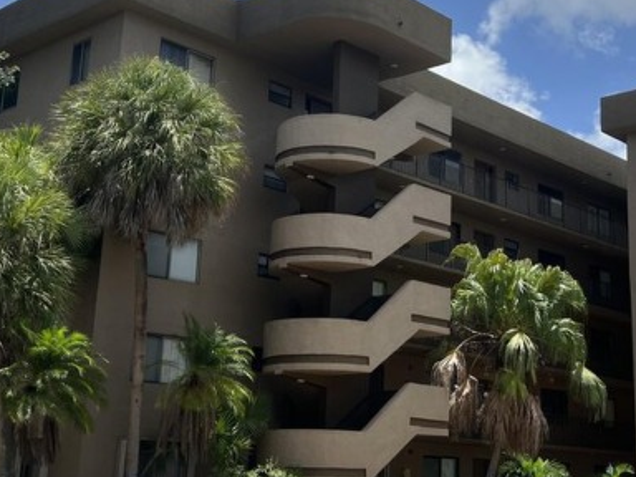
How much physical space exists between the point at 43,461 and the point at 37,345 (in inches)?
112

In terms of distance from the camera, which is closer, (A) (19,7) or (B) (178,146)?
(B) (178,146)

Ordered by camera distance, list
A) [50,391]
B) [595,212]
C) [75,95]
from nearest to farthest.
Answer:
[50,391] → [75,95] → [595,212]

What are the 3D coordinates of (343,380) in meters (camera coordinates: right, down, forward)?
(0.80, 4.26, 33.60)

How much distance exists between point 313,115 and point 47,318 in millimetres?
10677

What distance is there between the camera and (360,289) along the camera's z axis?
33861 mm

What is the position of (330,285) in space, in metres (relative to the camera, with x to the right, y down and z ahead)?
(0.39, 1.41, 33.50)

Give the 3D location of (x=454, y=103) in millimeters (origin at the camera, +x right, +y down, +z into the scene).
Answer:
(4912, -4861, 39306)

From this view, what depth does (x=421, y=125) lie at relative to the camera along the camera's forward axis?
113 feet

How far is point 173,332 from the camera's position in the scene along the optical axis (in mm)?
30406

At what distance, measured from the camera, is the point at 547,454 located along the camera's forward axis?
41.9 meters

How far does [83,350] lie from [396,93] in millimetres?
15425

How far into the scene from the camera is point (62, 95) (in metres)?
32.2

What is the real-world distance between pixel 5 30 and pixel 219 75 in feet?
21.1

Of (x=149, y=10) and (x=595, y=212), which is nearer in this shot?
(x=149, y=10)

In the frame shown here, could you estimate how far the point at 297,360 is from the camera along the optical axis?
3102cm

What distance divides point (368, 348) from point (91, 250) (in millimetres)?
7978

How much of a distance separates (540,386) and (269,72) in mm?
17436

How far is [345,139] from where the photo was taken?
31.9 m

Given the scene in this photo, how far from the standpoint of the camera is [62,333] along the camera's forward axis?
82.1ft

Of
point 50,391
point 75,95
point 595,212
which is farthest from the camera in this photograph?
point 595,212

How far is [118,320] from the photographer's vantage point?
95.9 feet
